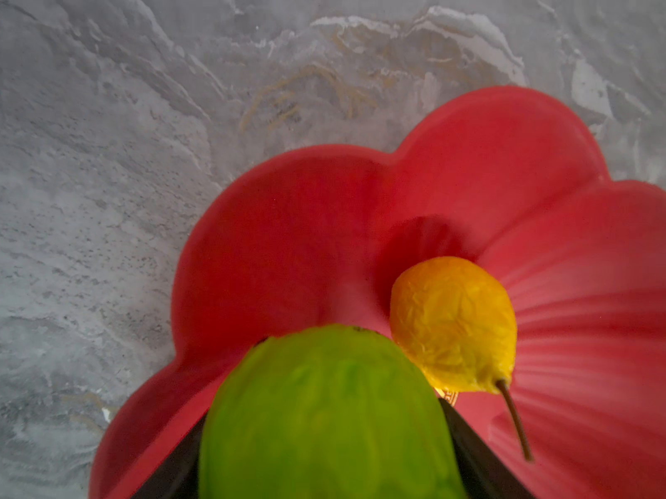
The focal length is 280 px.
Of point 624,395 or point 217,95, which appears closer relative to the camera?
point 217,95

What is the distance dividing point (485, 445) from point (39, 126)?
0.594 feet

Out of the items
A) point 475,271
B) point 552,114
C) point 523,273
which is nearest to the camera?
point 552,114

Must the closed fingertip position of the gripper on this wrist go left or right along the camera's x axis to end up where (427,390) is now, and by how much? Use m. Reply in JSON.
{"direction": "right", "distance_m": 0.027}

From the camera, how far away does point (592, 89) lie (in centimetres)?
16.1

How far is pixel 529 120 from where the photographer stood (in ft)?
0.323

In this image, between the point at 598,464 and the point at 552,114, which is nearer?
the point at 552,114

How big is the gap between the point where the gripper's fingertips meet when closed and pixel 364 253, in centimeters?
6.5

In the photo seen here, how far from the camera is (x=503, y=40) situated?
0.147m

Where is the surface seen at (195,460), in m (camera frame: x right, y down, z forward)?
(-0.030, 0.043, 0.059)

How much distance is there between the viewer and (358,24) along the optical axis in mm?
131

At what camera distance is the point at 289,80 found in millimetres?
128

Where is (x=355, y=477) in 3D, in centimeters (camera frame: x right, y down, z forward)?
(0.4, 4.1, 5.3)

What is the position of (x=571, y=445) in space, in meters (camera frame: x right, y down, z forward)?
(0.133, 0.102, 0.155)

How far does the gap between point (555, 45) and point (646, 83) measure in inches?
2.61

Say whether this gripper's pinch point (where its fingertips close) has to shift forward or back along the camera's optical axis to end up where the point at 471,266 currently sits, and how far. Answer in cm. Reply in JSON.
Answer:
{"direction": "forward", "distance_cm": 2.8}

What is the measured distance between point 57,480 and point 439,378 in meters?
0.180

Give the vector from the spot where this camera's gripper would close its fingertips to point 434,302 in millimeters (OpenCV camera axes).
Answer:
(44, -33, 21)

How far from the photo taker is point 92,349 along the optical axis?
0.401 feet

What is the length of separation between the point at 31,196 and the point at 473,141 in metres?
0.173

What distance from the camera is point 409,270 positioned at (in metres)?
0.123

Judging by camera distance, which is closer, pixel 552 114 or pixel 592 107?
pixel 552 114

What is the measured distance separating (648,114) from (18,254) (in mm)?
330

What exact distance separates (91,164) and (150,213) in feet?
0.093

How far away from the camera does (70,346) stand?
0.395ft

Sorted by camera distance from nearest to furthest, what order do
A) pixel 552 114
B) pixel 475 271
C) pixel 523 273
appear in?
pixel 552 114 < pixel 475 271 < pixel 523 273

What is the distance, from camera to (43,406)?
0.121 metres
